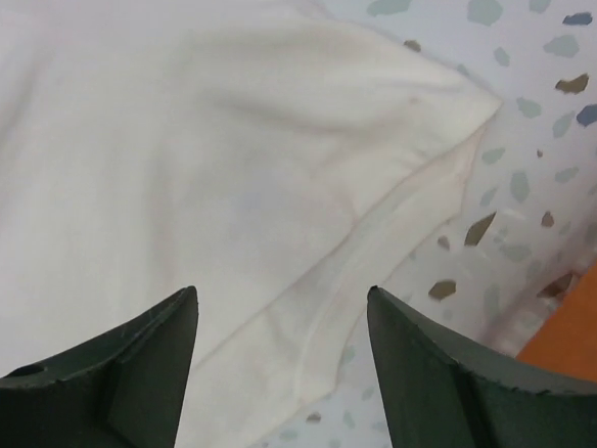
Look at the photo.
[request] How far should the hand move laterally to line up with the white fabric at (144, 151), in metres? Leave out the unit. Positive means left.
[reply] +0.079
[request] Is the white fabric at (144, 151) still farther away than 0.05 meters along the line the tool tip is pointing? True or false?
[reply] true
